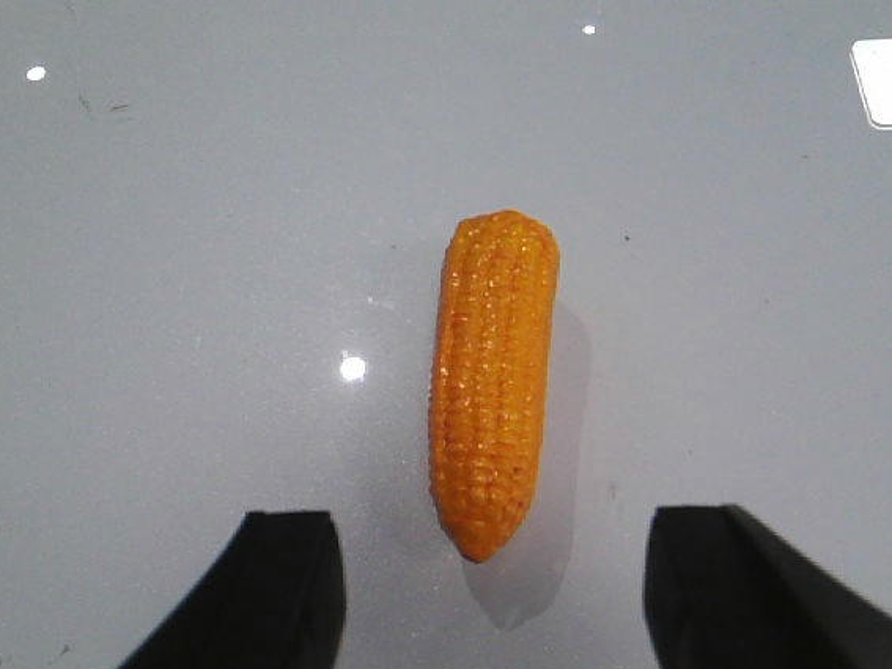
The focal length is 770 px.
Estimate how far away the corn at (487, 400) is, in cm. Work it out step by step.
True size: about 13.3 cm
Opposite edges: (472, 559), (505, 211)
Apparent size = sqrt((505 - 472)^2 + (559 - 211)^2) = 350 px
Depth = focal length * true size / apparent size = 770 * 13.3 / 350 = 29.3 cm
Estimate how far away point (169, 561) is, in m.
0.285
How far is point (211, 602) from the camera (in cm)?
9.2
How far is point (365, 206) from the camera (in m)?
0.369
